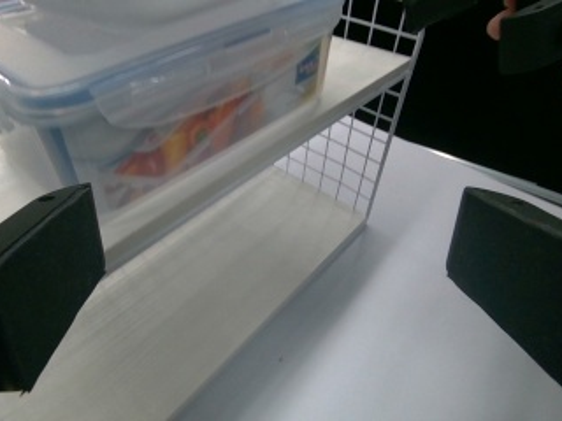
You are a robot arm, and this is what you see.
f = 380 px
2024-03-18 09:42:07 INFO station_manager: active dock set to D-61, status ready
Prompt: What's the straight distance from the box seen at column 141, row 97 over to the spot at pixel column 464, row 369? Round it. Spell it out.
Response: Thirty-five centimetres

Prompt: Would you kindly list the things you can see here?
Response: Plastic container, white shelves, wire grid, black gripper jaws, fingertip

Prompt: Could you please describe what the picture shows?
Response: A clear plastic container with a blue-edged lid sits on the upper level of a white shelf with a wire grid side, on a white surface, with dark gripper jaws at the edges of the view.

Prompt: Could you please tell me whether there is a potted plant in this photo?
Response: No, there is no potted plant in view.

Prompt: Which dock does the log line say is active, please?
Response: The log line gives the active dock as D-61.

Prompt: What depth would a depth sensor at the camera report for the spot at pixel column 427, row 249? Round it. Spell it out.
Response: Forty-four centimetres

